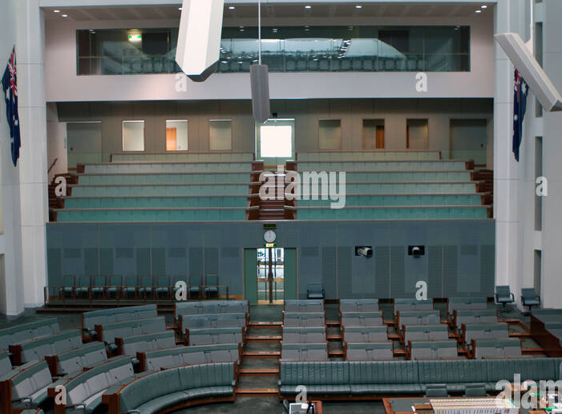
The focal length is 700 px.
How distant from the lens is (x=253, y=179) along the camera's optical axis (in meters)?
23.7

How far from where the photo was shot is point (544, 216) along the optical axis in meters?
18.1

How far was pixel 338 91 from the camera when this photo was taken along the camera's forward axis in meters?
22.9

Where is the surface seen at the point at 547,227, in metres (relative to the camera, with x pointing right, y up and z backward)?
(7.02, -0.54, -18.14)

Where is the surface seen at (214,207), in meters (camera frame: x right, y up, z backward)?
(-2.07, -0.02, -21.86)

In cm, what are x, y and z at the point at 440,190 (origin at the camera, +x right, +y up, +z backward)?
(516, 53, -2240)

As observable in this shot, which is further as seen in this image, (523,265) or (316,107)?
(316,107)

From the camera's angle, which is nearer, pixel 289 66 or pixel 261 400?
pixel 261 400

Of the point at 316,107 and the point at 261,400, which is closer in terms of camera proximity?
the point at 261,400

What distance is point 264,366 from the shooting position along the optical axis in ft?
48.3

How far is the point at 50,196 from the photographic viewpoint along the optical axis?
2359 centimetres

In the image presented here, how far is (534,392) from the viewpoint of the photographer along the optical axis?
1146 cm

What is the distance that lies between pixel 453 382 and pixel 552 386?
1.87 metres

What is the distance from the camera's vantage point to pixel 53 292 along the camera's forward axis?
68.8ft

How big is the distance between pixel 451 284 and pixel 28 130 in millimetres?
13094

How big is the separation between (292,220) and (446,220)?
4629 mm

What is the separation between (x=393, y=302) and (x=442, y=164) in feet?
19.9

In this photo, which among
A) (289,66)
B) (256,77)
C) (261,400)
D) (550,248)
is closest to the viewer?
(256,77)

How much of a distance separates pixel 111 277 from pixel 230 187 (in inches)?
186

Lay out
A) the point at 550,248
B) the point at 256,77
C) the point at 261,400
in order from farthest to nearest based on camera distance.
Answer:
1. the point at 550,248
2. the point at 261,400
3. the point at 256,77

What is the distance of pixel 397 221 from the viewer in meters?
20.7

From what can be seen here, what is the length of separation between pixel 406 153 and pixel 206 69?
2128 cm

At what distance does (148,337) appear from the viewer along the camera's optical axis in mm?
14676
